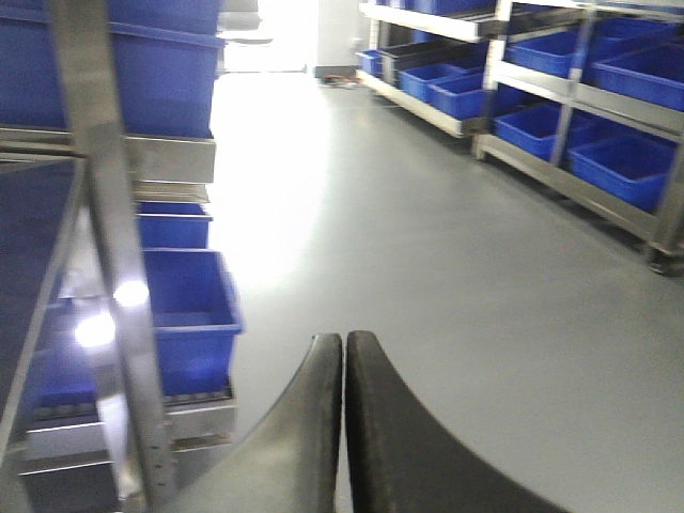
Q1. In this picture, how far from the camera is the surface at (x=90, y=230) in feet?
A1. 2.4 feet.

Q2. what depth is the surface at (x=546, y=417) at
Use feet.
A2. 4.6 feet.

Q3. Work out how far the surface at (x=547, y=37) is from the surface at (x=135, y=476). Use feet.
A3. 9.3 feet.

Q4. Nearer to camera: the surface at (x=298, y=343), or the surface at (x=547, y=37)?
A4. The surface at (x=298, y=343).

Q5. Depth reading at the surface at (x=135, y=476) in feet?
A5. 3.3 feet.

